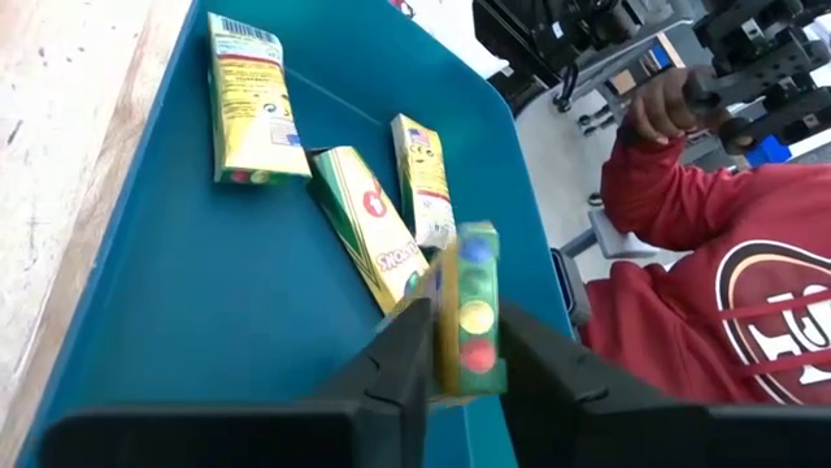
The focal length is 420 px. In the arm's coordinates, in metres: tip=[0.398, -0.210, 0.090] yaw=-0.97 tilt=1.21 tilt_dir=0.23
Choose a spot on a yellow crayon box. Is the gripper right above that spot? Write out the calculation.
Yellow crayon box: at (470, 306)
Where the gripper would land: (282, 401)
Offset right in the picture ~ -0.015 m, after correcting for the viewing angle (in raw pixels, the point is right of the landing spot)
Offset up in the picture ~ -0.011 m, after correcting for the viewing angle (in raw pixels, the point is above the landing spot)
Picture right, in the arm's axes = (cos(yaw), sin(yaw)) = (cos(-0.97), sin(-0.97)) = (0.565, -0.825)
Picture up, in the arm's axes = (-sin(yaw), cos(yaw)) = (0.825, 0.565)
Move = offset right * picture right + offset up * picture up = -0.015 * (0.565, -0.825) + (-0.011) * (0.825, 0.565) = (-0.018, 0.006) m
New position = tip + move = (0.398, -0.210) + (-0.018, 0.006) = (0.380, -0.204) m
Distance to move = sqrt((-0.018)**2 + 0.006**2) = 0.019 m
Lined up (within 0.02 m)? 0.019 < 0.02, so yes
